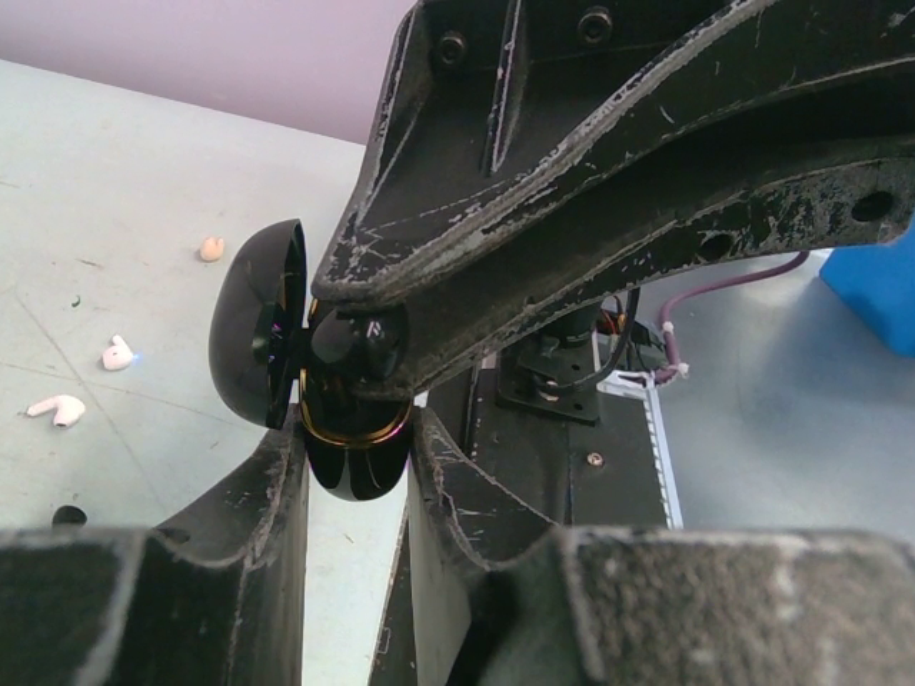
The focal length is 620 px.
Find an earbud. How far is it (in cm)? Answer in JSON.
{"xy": [70, 408], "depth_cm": 34.3}
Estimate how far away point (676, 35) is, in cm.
12.0
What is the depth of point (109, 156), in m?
0.584
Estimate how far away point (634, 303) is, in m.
0.467
